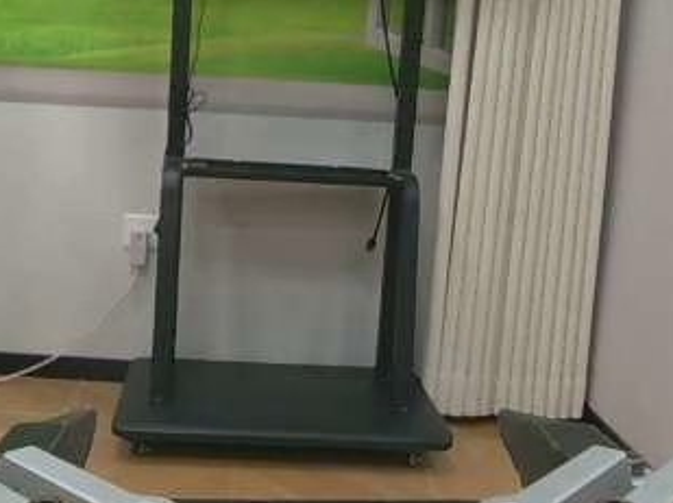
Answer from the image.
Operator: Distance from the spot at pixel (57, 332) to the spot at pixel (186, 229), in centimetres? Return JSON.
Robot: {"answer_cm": 41.7}
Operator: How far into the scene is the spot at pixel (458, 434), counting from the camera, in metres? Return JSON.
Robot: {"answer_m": 2.005}
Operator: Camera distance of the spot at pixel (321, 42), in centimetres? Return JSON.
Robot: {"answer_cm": 199.3}
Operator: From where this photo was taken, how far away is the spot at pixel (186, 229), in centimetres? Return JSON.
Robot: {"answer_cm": 205.7}
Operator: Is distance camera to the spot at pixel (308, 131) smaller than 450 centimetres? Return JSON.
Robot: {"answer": true}
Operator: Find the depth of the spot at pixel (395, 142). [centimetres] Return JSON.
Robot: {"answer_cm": 195.9}
